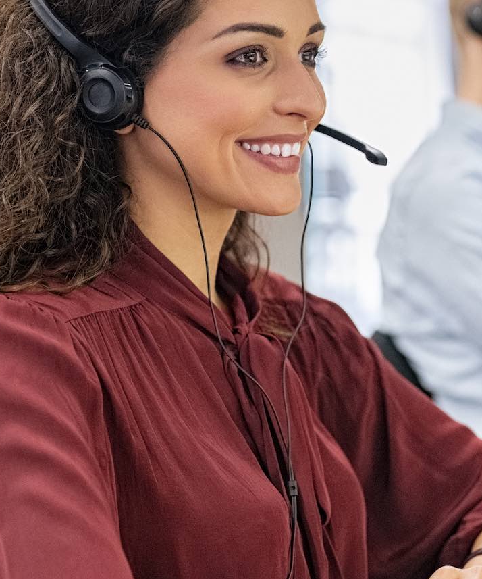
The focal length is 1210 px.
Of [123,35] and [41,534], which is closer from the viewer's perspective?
[41,534]

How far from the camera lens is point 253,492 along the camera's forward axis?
106 centimetres

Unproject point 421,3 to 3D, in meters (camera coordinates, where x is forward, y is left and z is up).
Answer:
(3.83, -0.58, 0.91)

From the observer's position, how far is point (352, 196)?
3.82m

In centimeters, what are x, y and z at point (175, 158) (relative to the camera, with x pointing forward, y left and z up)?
(115, 6, 13)

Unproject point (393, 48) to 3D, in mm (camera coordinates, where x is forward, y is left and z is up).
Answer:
(3780, -478, 754)

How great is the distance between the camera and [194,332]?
1.14 meters

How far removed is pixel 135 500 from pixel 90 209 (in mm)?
291

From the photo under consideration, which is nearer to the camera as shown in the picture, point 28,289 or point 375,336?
point 28,289

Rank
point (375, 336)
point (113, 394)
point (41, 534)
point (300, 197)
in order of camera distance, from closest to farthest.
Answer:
point (41, 534) → point (113, 394) → point (300, 197) → point (375, 336)

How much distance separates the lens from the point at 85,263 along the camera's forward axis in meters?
1.11

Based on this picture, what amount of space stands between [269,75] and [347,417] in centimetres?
41

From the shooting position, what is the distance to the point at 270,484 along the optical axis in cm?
109

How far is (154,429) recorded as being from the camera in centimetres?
103

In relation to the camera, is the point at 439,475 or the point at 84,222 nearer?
the point at 84,222

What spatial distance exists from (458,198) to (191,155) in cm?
131

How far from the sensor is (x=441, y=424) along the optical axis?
1.38 meters

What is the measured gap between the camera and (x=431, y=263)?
234 cm

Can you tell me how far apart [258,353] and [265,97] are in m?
0.25

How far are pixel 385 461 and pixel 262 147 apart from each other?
408 mm

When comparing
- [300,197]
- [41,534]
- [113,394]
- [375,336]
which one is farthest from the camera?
[375,336]

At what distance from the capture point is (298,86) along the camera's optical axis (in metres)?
1.18

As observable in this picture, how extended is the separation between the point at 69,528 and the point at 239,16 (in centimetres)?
53
